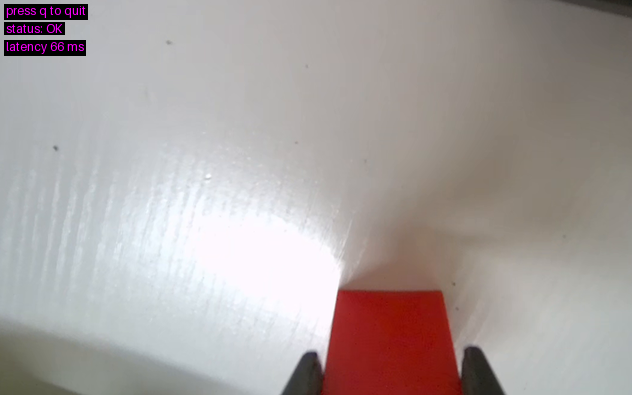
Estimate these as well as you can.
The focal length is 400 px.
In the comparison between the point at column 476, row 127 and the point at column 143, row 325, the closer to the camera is the point at column 476, row 127.
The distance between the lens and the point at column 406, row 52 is 3.7 in.
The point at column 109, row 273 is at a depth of 5.0 in.
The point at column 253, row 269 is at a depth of 4.9 in.
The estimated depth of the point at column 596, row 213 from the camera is 4.2 in.
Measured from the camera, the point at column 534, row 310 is 4.8 in away.
